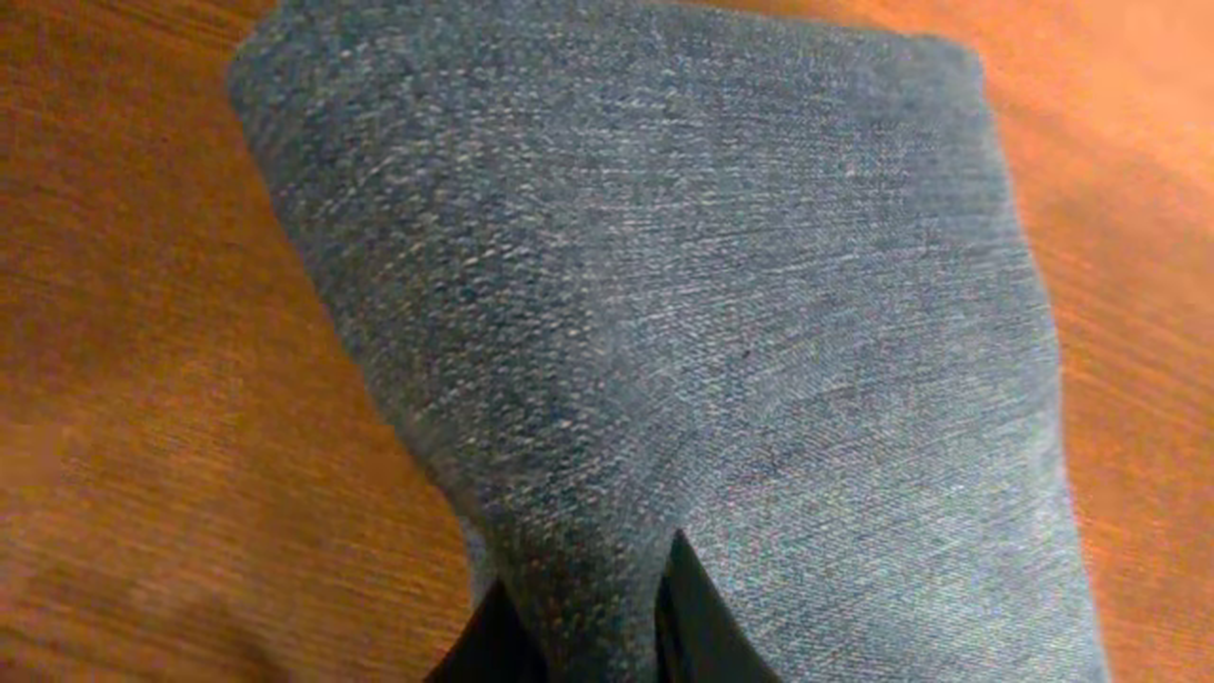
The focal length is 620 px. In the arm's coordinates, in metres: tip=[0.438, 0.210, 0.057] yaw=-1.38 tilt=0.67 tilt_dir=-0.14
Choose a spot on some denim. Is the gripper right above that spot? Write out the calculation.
Denim: pixel (807, 378)
Spot straight below the gripper: (539, 516)
Offset right in the picture: about 0.073 m
Offset up in the picture: about 0.037 m
Picture right, in the arm's axes = (cos(yaw), sin(yaw)) = (cos(-1.38), sin(-1.38)) = (0.190, -0.982)
Picture up, in the arm's axes = (-sin(yaw), cos(yaw)) = (0.982, 0.190)
Move = offset right * picture right + offset up * picture up = 0.073 * (0.190, -0.982) + 0.037 * (0.982, 0.190) = (0.050, -0.065) m
Goal = tip + move = (0.438, 0.210) + (0.050, -0.065) = (0.488, 0.145) m
Distance to move = sqrt(0.050^2 + (-0.065)^2) = 0.082 m
Lined up (within 0.02 m)? 0.082 >= 0.02, so no
